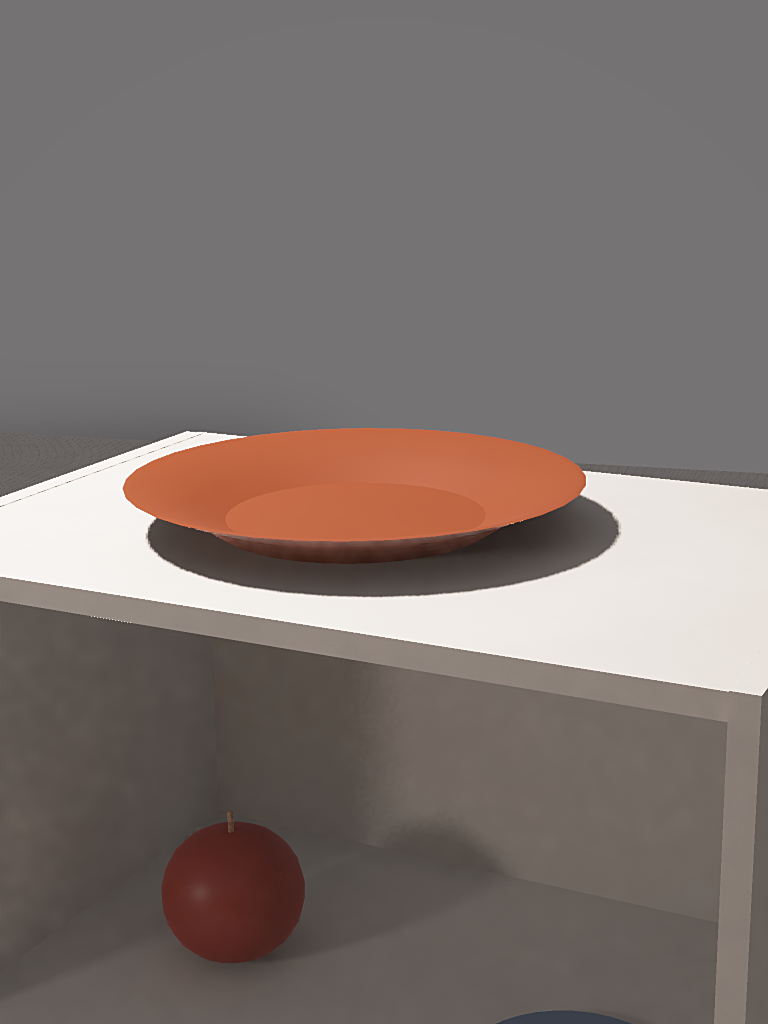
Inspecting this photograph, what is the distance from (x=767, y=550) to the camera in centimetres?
63.1

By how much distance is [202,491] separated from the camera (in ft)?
2.269

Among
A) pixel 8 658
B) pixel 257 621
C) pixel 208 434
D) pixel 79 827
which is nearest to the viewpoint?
pixel 257 621

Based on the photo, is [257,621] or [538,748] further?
[538,748]

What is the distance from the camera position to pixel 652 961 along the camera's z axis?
0.747 metres

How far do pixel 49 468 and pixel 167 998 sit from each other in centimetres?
468.5

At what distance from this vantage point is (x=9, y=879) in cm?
74.4

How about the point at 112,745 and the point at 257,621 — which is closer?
the point at 257,621

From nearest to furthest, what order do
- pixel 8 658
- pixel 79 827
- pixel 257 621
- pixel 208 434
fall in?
pixel 257 621 → pixel 8 658 → pixel 79 827 → pixel 208 434

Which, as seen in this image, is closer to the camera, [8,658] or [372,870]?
[8,658]

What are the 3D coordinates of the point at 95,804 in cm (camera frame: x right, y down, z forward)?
(-14.2, 14.4, 79.8)

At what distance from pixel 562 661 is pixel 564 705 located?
0.279 m

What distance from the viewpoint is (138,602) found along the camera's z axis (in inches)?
23.01

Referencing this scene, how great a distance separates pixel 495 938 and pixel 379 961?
0.058 m

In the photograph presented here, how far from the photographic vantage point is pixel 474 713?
81.4 centimetres

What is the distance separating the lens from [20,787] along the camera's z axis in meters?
0.744

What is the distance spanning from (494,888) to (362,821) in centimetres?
8.5

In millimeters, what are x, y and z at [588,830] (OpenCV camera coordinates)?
(101, 157, 800)

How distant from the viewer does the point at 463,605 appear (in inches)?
22.48

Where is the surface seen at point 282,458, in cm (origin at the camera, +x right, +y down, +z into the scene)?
(-4.6, -2.4, 73.7)

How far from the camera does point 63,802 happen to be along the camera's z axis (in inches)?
30.49

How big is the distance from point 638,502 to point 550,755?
0.160 metres

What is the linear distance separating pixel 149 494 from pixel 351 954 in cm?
24.7
